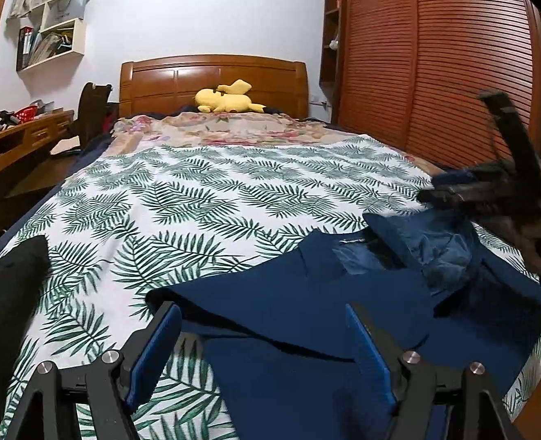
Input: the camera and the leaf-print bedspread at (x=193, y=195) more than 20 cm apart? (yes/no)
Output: yes
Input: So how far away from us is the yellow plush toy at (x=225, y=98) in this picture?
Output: 150.1 cm
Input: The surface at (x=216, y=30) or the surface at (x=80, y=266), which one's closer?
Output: the surface at (x=80, y=266)
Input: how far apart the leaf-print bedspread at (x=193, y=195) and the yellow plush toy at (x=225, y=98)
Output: 126.5 cm
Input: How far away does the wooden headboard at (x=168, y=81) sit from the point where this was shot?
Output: 146.8 cm
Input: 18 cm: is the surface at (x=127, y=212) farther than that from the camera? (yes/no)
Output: yes
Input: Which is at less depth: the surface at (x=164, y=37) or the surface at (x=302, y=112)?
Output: the surface at (x=164, y=37)
